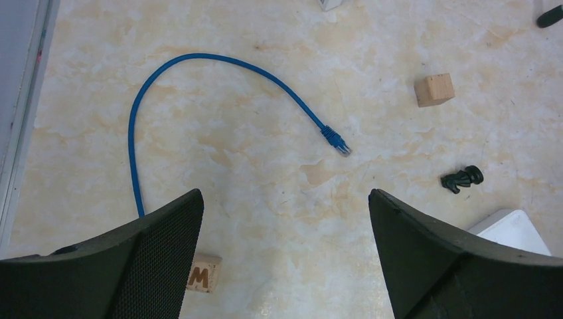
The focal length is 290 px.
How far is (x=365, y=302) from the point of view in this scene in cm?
32.2

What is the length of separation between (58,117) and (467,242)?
399 mm

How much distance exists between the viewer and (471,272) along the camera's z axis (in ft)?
0.220

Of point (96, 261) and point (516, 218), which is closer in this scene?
point (96, 261)

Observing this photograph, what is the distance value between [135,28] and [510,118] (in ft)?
1.600

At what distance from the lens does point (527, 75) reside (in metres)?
0.381

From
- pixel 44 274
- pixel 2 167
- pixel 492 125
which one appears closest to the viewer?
pixel 44 274

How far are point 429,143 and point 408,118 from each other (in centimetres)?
4.0

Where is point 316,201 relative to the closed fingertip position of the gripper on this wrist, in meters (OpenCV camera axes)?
(0.035, 0.029, 0.185)

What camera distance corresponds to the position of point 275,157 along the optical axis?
337mm

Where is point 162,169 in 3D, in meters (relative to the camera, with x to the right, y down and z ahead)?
(-0.139, 0.011, 0.324)

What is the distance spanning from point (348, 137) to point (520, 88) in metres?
0.248

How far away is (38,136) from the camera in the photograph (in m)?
0.317

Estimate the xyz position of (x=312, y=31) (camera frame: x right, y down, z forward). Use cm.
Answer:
(3.3, -16.3, 36.3)

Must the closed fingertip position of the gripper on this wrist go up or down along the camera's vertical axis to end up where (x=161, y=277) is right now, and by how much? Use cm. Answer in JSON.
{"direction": "down", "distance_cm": 2.2}

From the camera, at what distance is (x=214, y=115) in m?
0.338

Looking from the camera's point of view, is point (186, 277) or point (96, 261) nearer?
point (96, 261)

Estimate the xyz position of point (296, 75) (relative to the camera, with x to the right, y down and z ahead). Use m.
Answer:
(0.013, -0.104, 0.353)

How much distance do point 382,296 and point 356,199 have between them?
11.4 centimetres

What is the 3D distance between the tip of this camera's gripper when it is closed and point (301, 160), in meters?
0.192

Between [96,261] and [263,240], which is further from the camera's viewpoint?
[263,240]

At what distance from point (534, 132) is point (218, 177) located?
1.333 ft

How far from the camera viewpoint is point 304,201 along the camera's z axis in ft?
1.091

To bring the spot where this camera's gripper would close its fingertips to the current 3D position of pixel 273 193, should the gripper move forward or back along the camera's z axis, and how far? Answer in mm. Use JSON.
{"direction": "forward", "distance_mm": 182}

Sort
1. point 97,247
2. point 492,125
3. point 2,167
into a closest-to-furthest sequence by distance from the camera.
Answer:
point 97,247 < point 2,167 < point 492,125

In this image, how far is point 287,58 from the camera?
355 millimetres

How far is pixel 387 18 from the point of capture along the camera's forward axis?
0.375 metres
